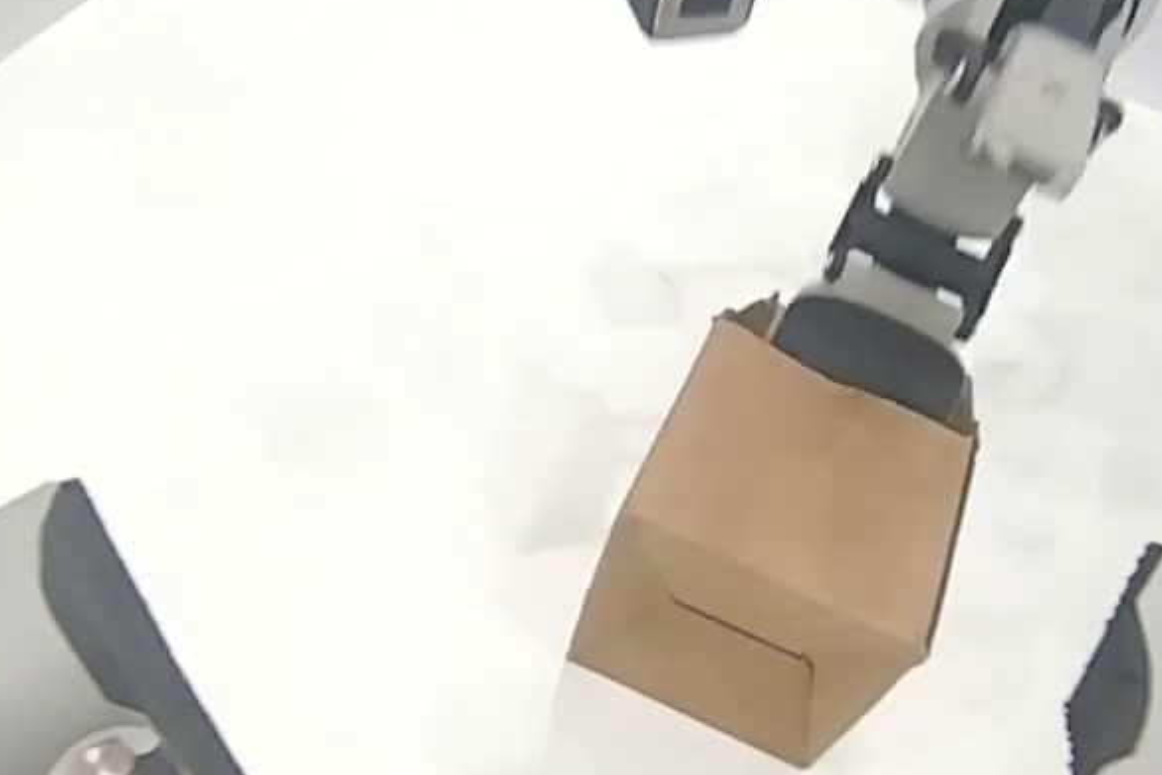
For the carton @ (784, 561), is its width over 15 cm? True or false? false
